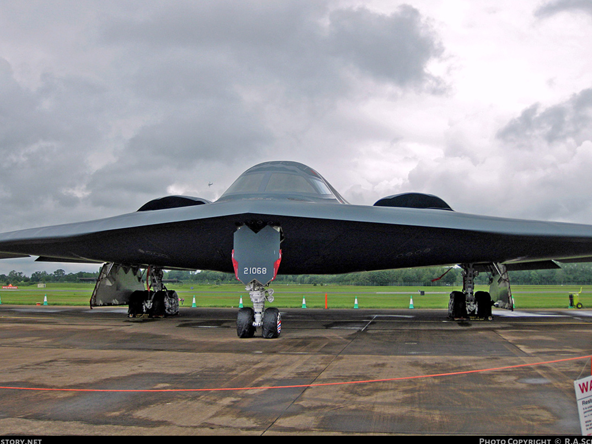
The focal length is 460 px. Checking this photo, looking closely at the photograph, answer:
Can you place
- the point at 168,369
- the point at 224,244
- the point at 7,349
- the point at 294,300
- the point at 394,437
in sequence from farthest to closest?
the point at 294,300
the point at 224,244
the point at 7,349
the point at 168,369
the point at 394,437

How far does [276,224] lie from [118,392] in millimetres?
5147

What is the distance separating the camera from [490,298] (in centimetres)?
1498

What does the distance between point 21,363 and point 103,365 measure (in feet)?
4.22

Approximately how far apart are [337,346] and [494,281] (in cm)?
1053

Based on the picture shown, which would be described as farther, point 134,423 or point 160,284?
point 160,284

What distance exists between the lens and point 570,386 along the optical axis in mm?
4966

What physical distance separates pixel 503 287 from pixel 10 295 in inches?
1385

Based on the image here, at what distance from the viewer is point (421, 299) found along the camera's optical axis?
3203cm

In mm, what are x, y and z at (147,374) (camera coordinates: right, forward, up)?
(-1902, 5967, -1946)

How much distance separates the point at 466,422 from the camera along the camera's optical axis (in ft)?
12.4

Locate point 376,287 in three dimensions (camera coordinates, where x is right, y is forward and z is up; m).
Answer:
(12.06, 69.67, -9.89)

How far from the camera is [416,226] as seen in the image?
31.2 feet

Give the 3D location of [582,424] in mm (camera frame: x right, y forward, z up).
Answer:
(1968, 3154, -1392)

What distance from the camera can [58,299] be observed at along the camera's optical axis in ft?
98.7

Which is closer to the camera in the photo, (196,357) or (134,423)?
(134,423)

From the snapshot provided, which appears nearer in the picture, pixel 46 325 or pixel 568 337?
pixel 568 337

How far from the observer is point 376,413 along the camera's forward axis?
407 cm

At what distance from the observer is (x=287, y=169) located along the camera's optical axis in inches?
483

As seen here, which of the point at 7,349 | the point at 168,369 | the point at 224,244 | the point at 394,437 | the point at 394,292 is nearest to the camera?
the point at 394,437

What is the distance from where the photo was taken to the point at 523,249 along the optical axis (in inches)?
470

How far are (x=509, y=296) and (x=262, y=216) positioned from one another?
1035 cm

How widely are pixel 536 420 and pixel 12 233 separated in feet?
47.2
